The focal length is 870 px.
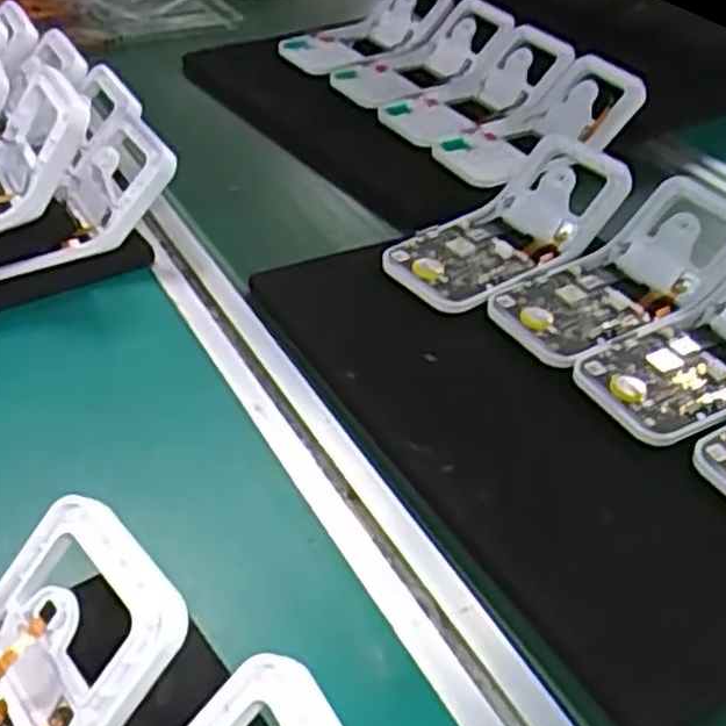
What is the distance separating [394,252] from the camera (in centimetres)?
56.5

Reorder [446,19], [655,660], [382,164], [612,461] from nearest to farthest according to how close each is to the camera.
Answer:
[655,660] < [612,461] < [382,164] < [446,19]

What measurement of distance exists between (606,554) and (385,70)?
1.889 ft

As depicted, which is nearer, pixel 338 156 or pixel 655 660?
pixel 655 660

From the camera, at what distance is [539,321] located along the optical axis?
51.4 centimetres

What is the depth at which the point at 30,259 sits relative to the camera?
1.729 feet

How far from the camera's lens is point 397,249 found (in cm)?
56.4

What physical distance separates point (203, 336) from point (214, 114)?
314 mm

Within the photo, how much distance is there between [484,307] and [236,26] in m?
0.509

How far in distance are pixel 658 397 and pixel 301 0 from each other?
2.488ft

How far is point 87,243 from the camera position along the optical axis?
54.0 cm

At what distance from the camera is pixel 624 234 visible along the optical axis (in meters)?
0.579

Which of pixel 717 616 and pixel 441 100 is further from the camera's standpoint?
pixel 441 100

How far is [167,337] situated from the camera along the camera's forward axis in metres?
0.506

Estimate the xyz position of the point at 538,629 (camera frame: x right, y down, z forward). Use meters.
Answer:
(0.075, 0.114, 0.372)

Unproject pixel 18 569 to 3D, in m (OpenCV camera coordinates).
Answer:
(-0.131, 0.078, 0.333)

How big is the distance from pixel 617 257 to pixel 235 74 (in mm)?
480

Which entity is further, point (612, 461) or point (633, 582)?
point (612, 461)

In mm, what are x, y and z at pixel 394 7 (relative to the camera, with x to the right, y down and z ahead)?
(33, -373, 903)

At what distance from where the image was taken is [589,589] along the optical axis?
0.385 metres

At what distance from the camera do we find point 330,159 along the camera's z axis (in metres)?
0.745

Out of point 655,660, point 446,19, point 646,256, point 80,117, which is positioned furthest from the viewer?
point 446,19

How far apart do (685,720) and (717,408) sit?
18.2 cm
